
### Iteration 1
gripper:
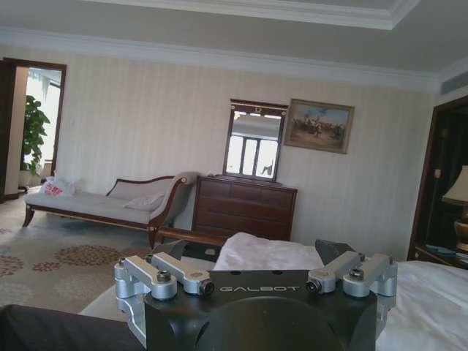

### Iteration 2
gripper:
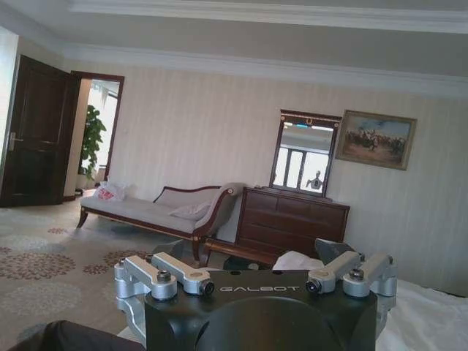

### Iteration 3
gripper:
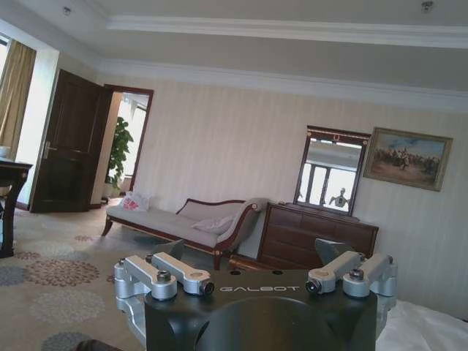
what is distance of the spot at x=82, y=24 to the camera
3.21 m
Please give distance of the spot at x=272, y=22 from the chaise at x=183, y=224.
2.28 m
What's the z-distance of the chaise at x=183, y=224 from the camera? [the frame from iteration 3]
3.32 m
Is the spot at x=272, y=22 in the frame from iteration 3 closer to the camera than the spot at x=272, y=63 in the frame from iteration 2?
yes
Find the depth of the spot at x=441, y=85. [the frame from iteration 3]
2.98 m
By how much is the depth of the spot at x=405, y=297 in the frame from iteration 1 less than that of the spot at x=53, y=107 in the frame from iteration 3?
2.46 m
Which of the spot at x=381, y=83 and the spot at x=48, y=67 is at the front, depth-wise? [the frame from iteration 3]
the spot at x=381, y=83
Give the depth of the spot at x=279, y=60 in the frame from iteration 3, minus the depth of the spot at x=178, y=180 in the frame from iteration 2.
-0.68 m
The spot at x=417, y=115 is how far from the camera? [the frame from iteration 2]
3.22 m
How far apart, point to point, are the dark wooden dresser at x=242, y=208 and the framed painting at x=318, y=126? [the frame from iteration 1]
1.40 m
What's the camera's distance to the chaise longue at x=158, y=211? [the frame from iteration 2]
3.32 m
